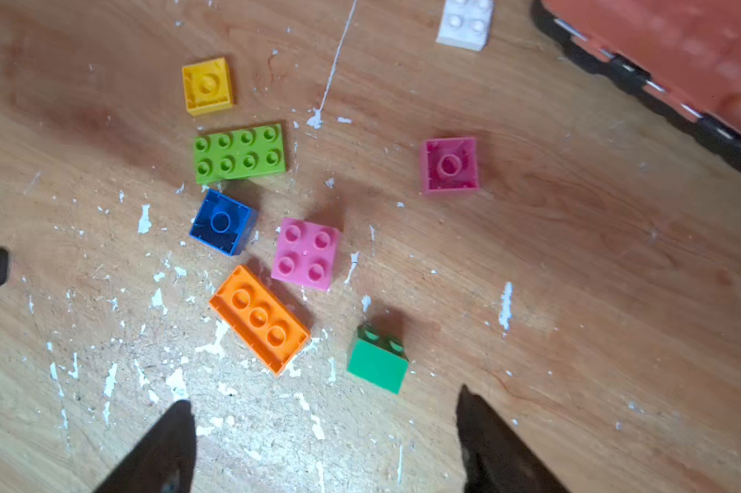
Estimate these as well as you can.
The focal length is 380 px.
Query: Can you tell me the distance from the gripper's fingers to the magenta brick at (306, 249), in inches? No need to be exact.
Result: 4 in, roughly.
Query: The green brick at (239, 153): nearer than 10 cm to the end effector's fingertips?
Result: no
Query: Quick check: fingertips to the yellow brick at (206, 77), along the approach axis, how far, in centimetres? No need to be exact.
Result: 21 cm from the fingertips.
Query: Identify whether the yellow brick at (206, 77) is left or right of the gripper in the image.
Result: Looks like left.
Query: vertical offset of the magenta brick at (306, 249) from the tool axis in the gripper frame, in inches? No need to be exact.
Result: Go 1 in down.
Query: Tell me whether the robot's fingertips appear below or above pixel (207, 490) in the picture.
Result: In the picture, the robot's fingertips are above pixel (207, 490).
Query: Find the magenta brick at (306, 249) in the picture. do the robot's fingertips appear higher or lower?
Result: The robot's fingertips are lower in the picture.
